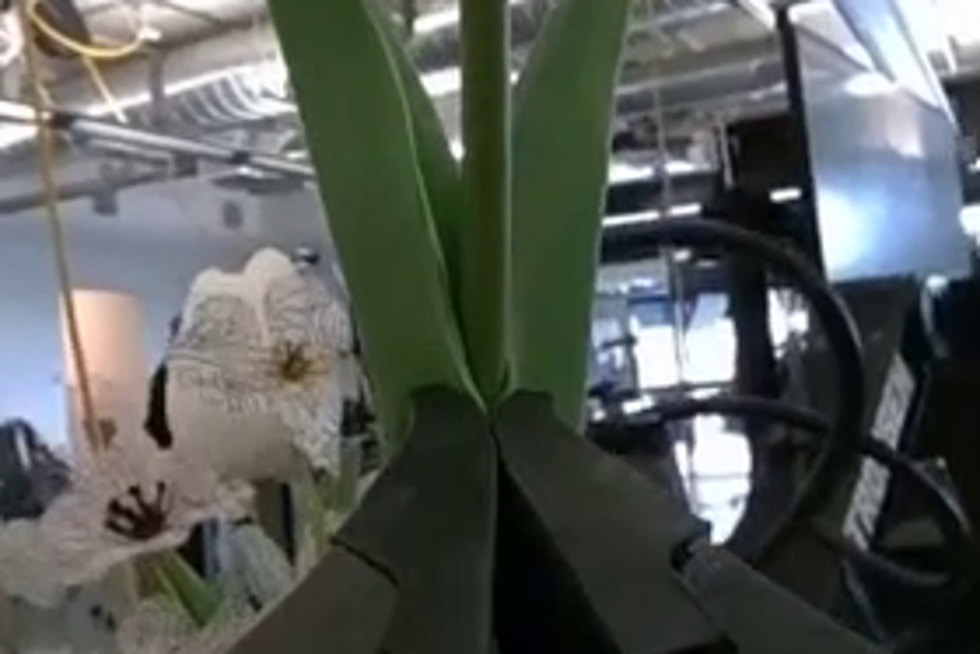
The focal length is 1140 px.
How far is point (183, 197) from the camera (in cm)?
491.7
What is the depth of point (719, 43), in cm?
440.7
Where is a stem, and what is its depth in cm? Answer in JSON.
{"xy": [484, 351], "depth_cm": 11.1}
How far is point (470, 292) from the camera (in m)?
0.11
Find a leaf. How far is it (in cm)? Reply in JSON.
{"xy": [565, 92], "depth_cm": 11.9}
